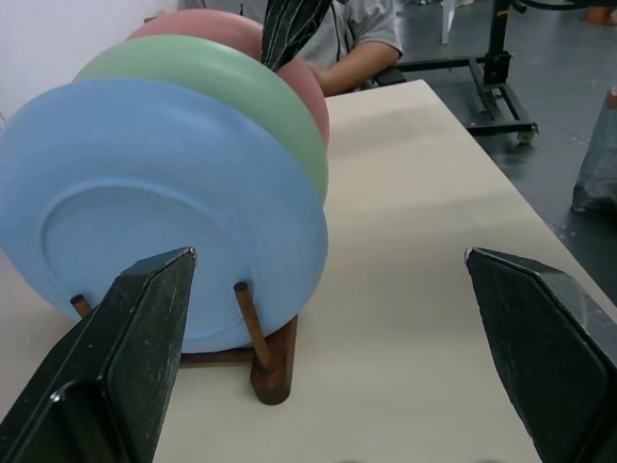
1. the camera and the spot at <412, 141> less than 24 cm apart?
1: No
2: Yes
1
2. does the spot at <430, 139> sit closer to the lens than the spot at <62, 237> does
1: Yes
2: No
2
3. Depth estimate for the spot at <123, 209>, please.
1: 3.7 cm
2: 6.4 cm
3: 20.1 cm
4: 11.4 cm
3
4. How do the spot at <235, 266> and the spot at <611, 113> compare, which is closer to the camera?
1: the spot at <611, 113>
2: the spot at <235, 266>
2
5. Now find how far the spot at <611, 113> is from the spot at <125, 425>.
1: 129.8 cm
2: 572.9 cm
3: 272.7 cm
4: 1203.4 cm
1
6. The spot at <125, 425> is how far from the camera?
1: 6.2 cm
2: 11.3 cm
1
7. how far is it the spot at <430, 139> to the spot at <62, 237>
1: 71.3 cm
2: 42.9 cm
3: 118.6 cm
2
